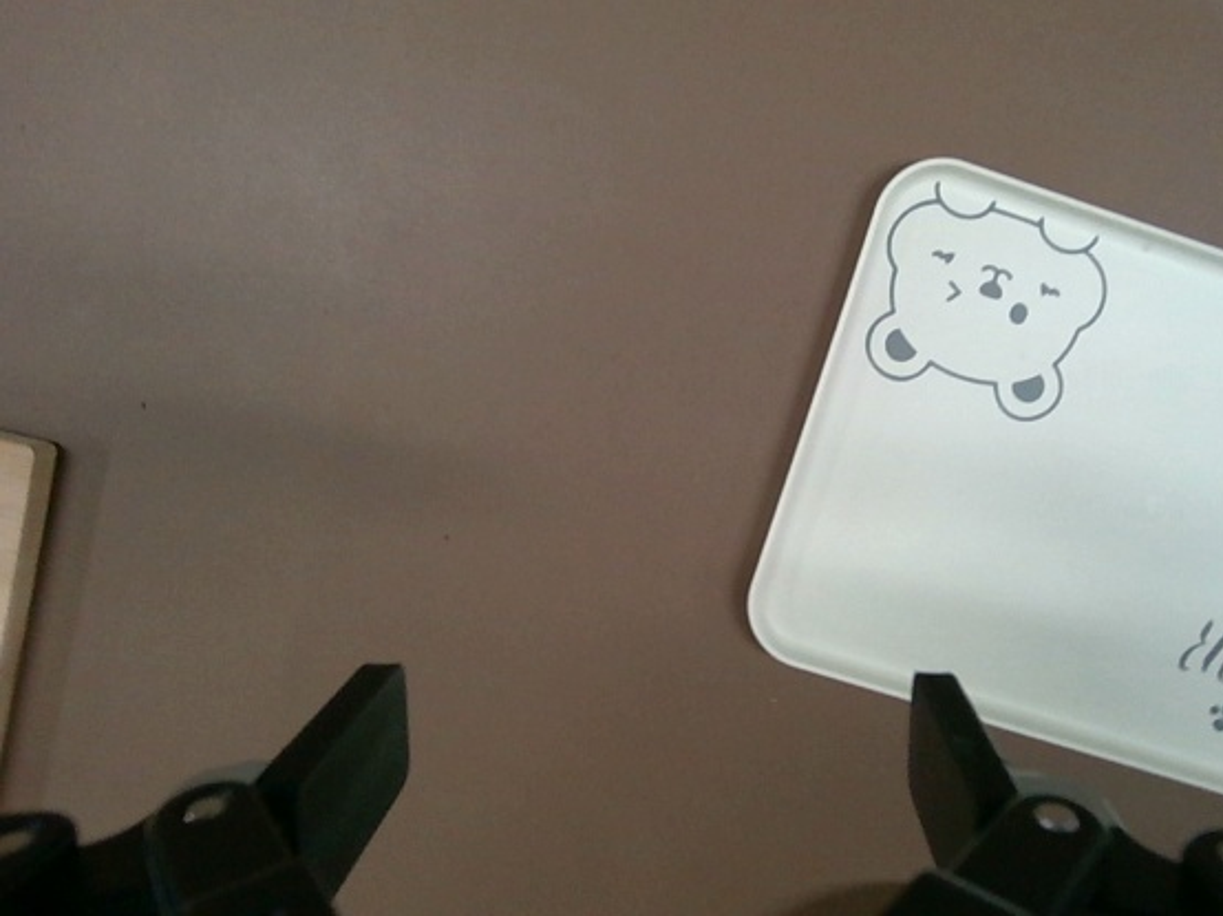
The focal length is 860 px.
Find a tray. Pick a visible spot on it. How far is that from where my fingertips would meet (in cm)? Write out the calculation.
Where the fingertips would meet: pixel (659, 719), depth ≈ 16.4 cm
Tray: pixel (1100, 480), depth ≈ 44.1 cm
Forward = object depth − fingertip depth = 44.1 − 16.4 = 27.7 cm
Right of the fingertips ≈ 21.1 cm
Down from the fingertips ≈ -1.8 cm
Total distance = √(forward² + right² + down²) = √(27.7² + 21.1² + (-1.8)²) = 34.9 cm
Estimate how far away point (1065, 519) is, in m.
0.442
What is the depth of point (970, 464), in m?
0.439
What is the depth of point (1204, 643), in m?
0.449
